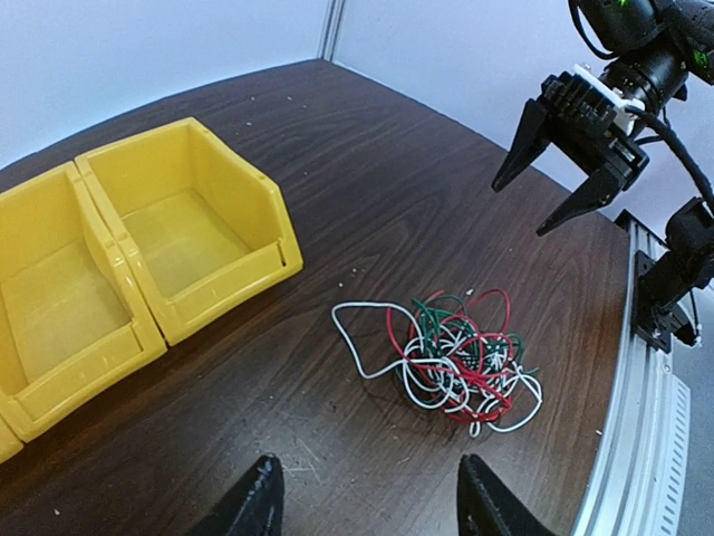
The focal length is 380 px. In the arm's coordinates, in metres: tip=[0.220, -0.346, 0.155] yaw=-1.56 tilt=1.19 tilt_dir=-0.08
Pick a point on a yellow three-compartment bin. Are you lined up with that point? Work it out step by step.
Yellow three-compartment bin: pixel (167, 226)
Where the gripper would land if lowered straight down: (317, 523)
Error right in the image: about -0.164 m
Error up in the image: about 0.224 m
Image right, in the arm's axes = (cos(yaw), sin(yaw)) = (cos(-1.56), sin(-1.56)) = (0.011, -1.000)
Image up, in the arm's axes = (-sin(yaw), cos(yaw)) = (1.000, 0.011)
Move = error right * image right + error up * image up = -0.164 * (0.011, -1.000) + 0.224 * (1.000, 0.011) = (0.222, 0.166) m
New position = tip + move = (0.220, -0.346) + (0.222, 0.166) = (0.442, -0.180) m
Length of the move = sqrt(0.222^2 + 0.166^2) = 0.277 m
Lined up (within 0.02 m)? 0.277 >= 0.02, so no
